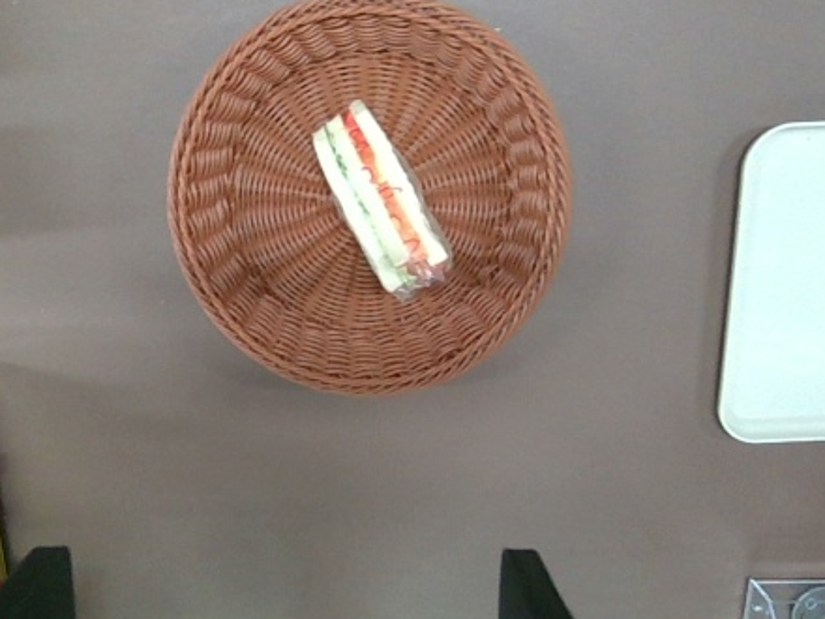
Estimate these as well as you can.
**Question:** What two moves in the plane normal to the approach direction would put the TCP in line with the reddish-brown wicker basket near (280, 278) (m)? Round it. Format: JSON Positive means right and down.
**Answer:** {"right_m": -0.04, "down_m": -0.02}

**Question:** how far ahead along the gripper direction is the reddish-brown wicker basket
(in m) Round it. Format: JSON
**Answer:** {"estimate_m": 0.44}

